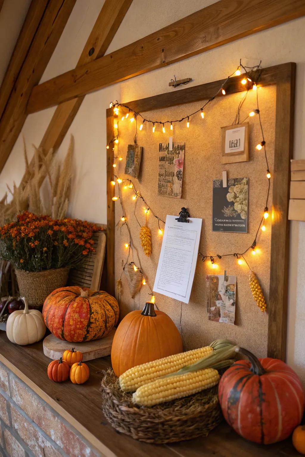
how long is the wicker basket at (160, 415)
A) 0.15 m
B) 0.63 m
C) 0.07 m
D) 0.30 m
D) 0.30 m

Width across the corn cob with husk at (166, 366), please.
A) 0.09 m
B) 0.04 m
B) 0.04 m

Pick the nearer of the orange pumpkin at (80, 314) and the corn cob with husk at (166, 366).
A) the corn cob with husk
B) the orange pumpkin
A) the corn cob with husk

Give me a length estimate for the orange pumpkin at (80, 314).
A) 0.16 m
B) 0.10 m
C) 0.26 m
C) 0.26 m

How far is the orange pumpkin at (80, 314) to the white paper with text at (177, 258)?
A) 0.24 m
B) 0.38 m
B) 0.38 m

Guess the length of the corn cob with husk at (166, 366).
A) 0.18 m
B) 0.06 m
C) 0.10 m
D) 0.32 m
D) 0.32 m

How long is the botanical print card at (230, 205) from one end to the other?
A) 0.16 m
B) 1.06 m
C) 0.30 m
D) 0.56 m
A) 0.16 m

